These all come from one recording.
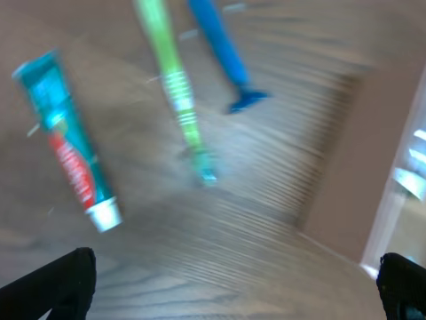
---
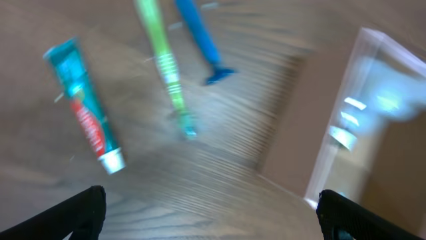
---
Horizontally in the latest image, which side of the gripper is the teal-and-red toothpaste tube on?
left
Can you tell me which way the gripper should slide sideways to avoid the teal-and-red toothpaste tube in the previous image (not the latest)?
right
